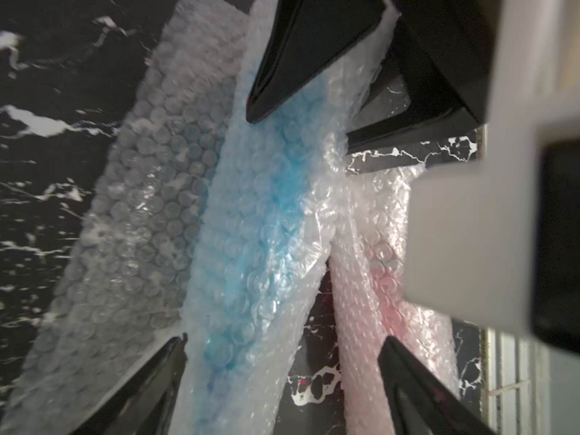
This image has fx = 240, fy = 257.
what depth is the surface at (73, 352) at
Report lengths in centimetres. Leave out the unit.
14.3

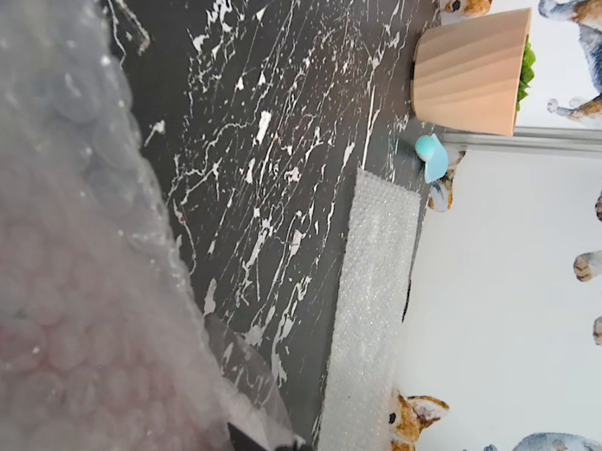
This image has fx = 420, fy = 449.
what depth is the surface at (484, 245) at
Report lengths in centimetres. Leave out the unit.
77.6

